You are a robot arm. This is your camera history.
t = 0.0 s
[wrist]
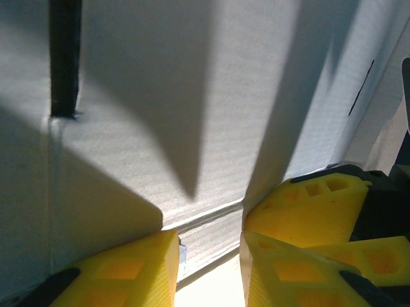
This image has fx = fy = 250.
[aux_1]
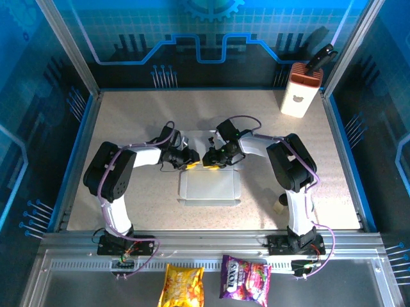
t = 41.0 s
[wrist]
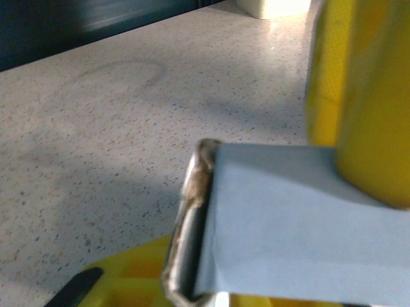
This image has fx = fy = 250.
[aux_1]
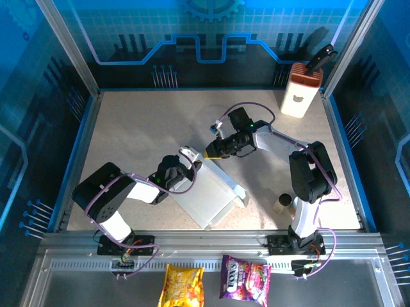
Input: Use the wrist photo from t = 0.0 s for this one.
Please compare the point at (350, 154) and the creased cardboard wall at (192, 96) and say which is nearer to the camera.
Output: creased cardboard wall at (192, 96)
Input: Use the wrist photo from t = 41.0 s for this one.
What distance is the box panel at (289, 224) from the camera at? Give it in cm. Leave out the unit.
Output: 4.2
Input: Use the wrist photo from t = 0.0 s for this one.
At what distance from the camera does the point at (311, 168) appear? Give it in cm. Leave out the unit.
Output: 17.9
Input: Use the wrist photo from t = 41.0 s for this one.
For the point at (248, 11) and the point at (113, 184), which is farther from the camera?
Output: point at (248, 11)
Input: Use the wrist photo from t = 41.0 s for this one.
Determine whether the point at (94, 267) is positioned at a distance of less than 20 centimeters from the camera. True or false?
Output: True
